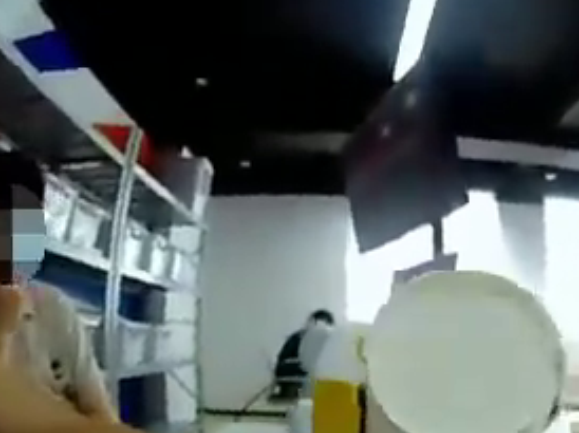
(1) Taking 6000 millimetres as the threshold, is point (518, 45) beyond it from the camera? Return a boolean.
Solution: False
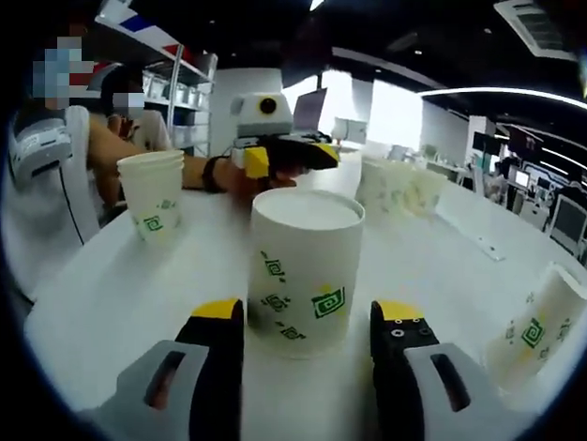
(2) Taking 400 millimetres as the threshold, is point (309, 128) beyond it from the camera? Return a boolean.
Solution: True
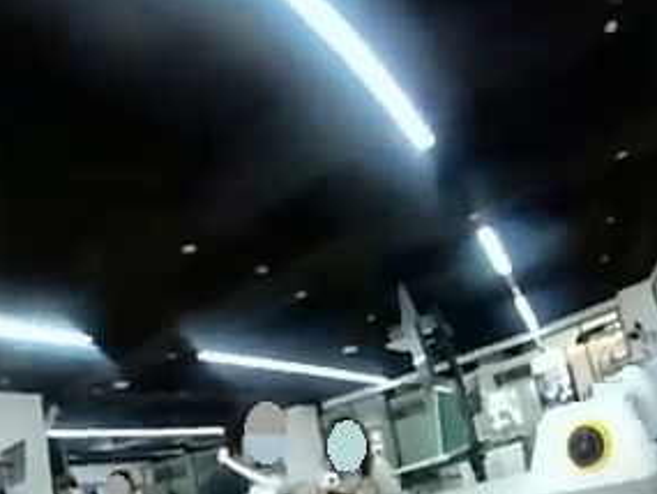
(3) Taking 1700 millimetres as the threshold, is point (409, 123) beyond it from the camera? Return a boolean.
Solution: True
